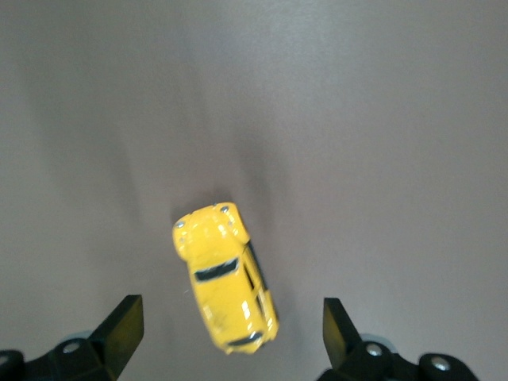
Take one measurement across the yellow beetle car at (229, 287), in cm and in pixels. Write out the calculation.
Actual span ≈ 9.6 cm
Opposite edges: (199, 210), (255, 351)
Apparent span = sqrt((255 - 199)^2 + (351 - 210)^2) = 152 px
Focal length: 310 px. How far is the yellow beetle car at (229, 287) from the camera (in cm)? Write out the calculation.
Distance from the camera = focal length * actual span / apparent span = 310 * 9.6 / 152 = 19.6 cm
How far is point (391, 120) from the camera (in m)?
0.21
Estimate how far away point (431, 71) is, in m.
0.20
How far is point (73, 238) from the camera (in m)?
0.22
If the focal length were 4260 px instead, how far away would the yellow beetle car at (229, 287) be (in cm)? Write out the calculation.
Distance from the camera = focal length * actual span / apparent span = 4260 * 9.6 / 152 = 269.1 cm
